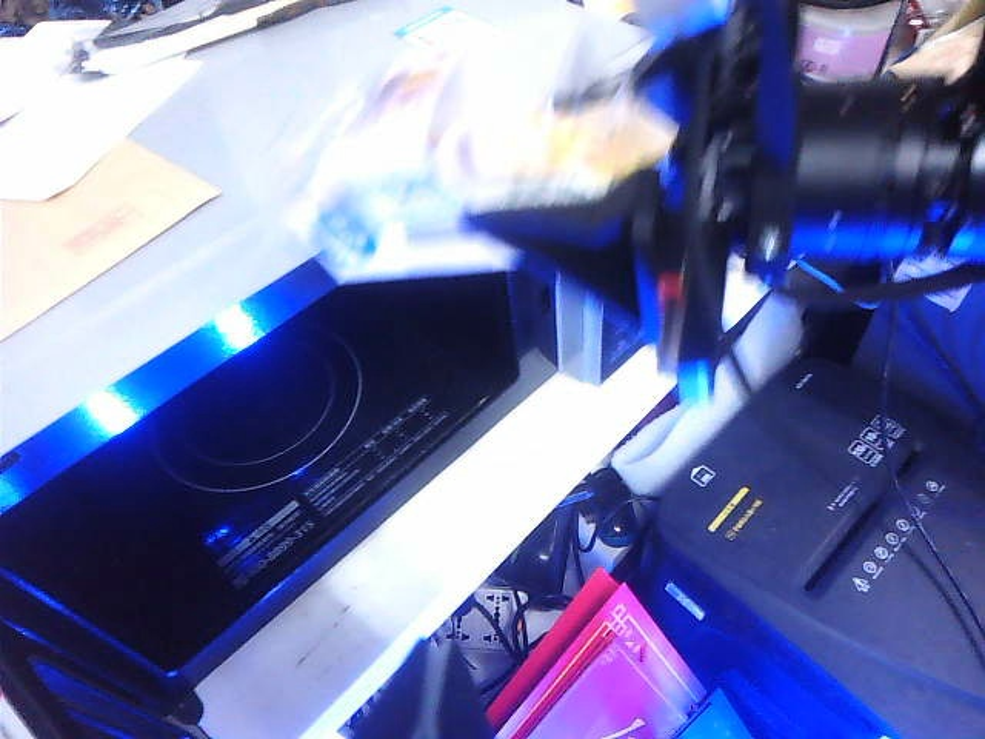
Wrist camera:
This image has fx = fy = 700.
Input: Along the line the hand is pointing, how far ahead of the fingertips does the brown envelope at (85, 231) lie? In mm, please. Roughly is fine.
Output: 254 millimetres.
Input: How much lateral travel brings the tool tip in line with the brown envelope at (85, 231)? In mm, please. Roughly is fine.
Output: Left by 191 millimetres.
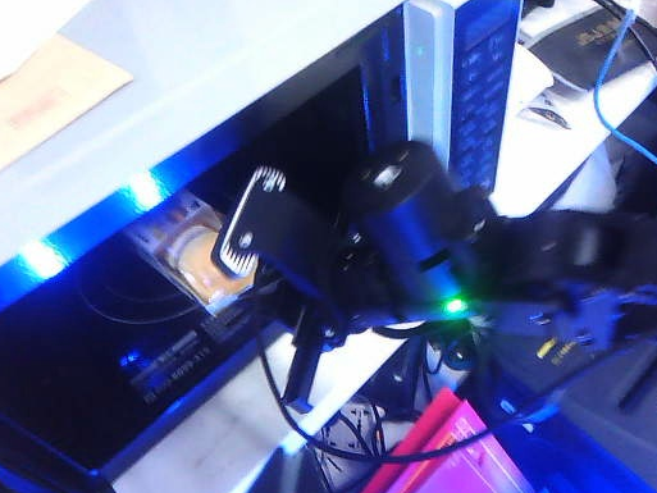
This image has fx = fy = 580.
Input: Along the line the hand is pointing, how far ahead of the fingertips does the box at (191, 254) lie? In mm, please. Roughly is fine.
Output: 332 millimetres.
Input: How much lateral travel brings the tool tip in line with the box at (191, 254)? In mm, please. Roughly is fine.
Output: Left by 121 millimetres.
